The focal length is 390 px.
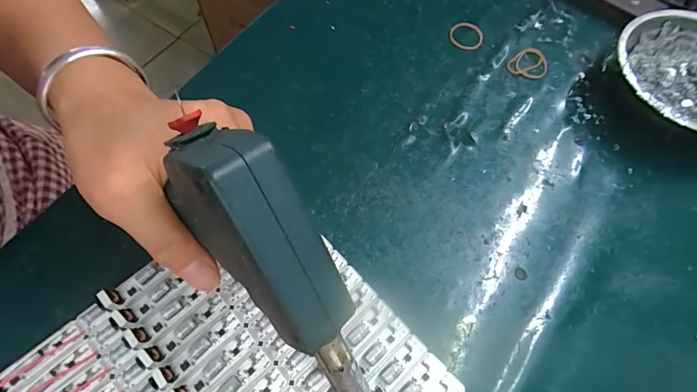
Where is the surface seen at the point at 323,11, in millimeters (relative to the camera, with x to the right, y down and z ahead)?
(-23, -175, 366)

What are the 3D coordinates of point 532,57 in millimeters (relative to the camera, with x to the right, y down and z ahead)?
(165, -124, 347)

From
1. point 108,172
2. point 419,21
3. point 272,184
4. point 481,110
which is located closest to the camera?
point 272,184

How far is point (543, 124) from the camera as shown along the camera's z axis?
320 millimetres

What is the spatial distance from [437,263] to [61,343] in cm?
24.2

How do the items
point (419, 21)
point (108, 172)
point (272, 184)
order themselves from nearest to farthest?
point (272, 184) → point (108, 172) → point (419, 21)

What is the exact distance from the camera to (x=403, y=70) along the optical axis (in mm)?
338

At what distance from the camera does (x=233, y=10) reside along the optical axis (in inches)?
35.34

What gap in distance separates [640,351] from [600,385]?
0.04 m

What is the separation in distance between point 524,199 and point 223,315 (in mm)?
230

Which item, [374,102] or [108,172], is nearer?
[108,172]

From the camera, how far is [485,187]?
0.968ft

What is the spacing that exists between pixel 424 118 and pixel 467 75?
6.0 cm

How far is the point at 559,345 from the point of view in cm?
24.8

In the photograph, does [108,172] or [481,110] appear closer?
[108,172]

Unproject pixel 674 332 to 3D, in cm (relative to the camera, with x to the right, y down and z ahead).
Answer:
(21.4, 8.9, 25.3)

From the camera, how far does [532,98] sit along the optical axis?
0.33 meters

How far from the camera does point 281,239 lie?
130 millimetres

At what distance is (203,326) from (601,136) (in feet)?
1.09

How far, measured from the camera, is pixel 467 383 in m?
0.23

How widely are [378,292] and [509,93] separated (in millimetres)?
206

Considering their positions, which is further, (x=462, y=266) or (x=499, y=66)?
(x=499, y=66)

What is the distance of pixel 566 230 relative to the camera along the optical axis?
0.923 ft
